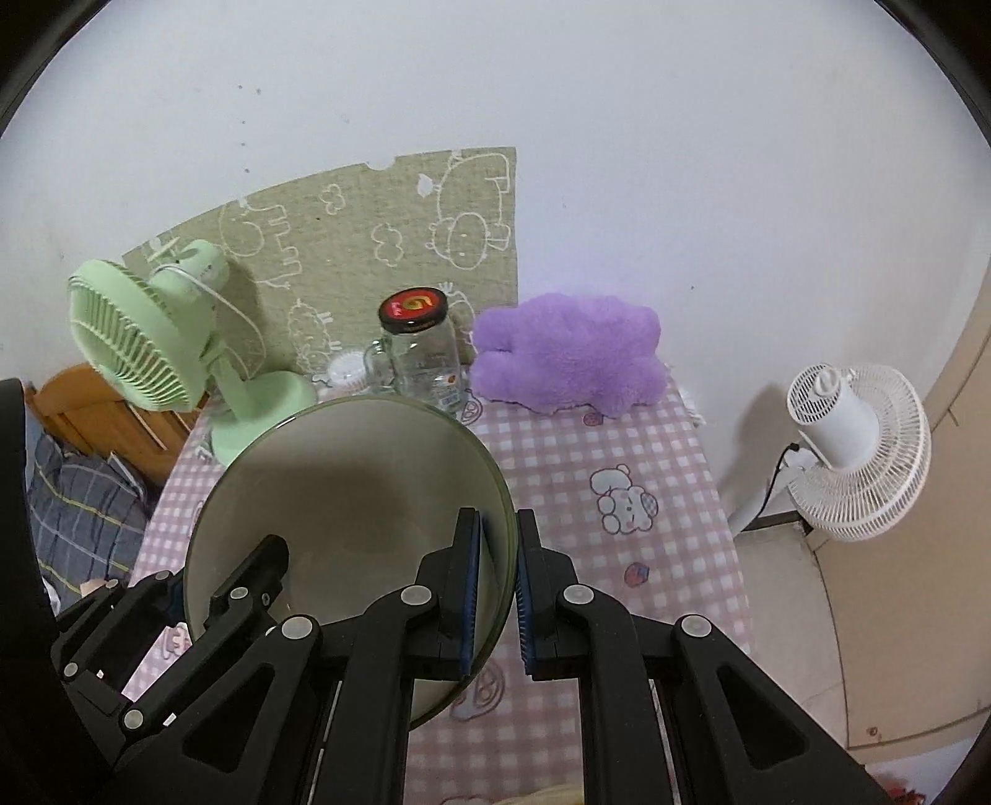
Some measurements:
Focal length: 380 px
the purple plush at (549, 353) measured width ... 12.4 cm.
the green fan at (177, 345) depth value ... 24.3 cm.
the purple plush at (549, 353) camera distance ... 40.2 cm.
approx. length of the purple plush at (549, 353) ... 21.3 cm.
